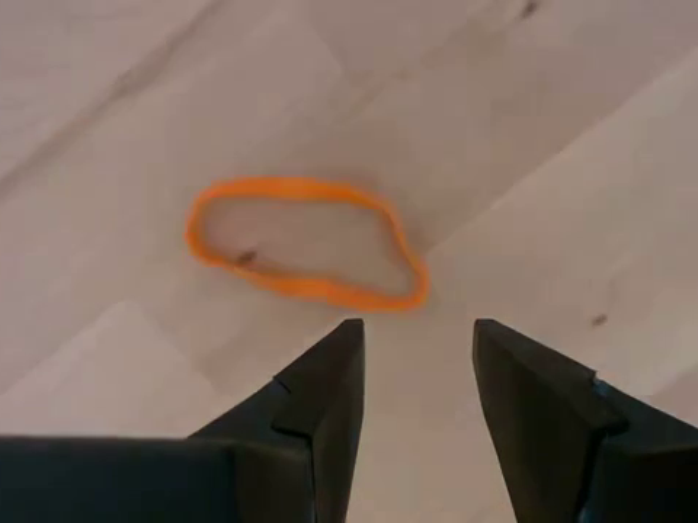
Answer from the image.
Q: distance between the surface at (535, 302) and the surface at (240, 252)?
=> 3.8 in.
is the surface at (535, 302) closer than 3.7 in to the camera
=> No.
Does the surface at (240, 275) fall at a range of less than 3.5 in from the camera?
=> No.
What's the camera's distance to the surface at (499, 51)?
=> 5.4 in.
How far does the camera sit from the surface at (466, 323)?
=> 6.1 in.
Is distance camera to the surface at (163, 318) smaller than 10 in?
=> Yes.
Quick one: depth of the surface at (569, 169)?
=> 5.7 in.
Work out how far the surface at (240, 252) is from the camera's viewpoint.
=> 5.8 in.
